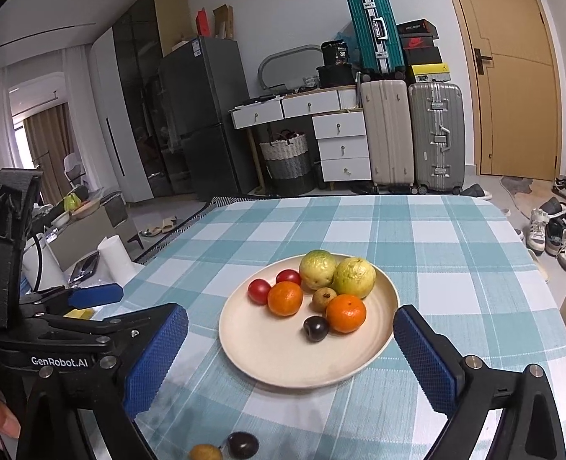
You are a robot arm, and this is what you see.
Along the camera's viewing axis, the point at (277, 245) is 445 millimeters out.
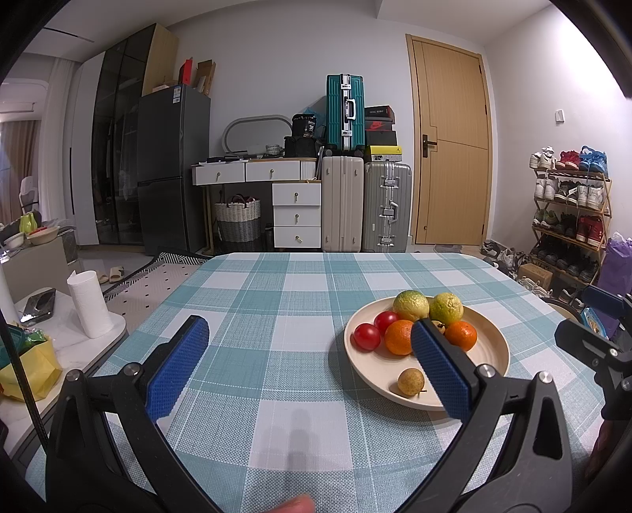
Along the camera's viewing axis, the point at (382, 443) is 138 millimeters out.
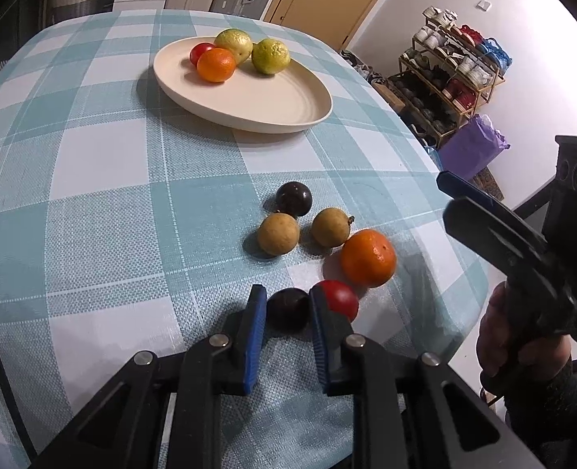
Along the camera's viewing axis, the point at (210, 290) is 132 millimeters out.
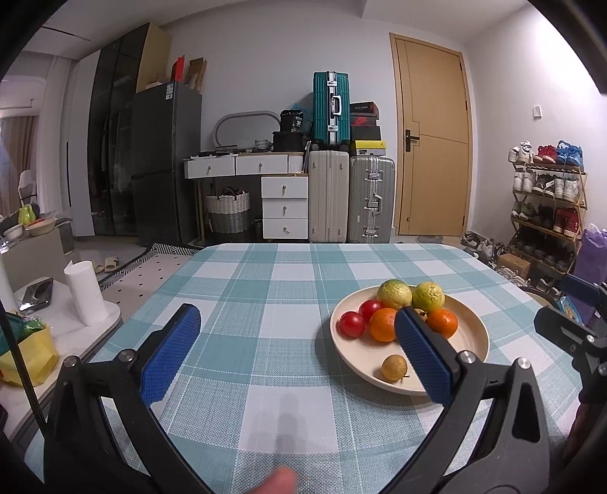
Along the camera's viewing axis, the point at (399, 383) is 176 millimeters out.
